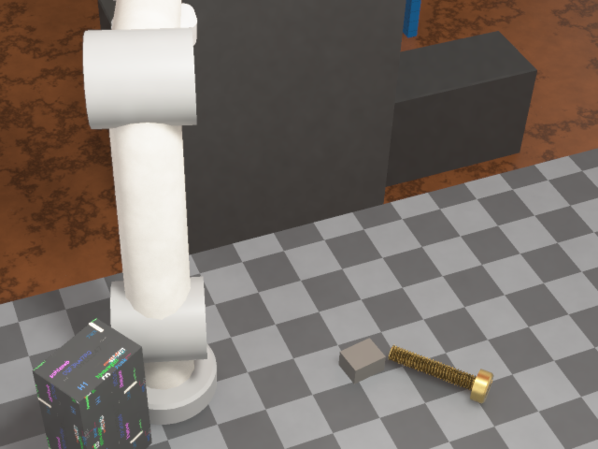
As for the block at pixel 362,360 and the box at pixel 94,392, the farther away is the block.
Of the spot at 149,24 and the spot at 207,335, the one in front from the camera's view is the spot at 149,24.
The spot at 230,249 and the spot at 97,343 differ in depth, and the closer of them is the spot at 97,343.
